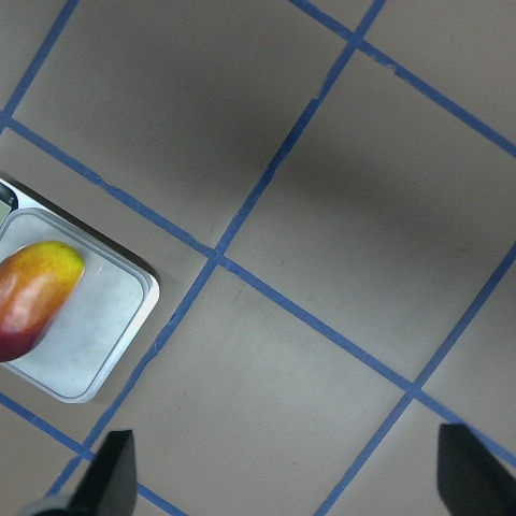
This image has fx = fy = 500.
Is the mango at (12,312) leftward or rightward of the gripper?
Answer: left
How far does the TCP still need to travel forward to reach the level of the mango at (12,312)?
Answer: about 23.5 cm
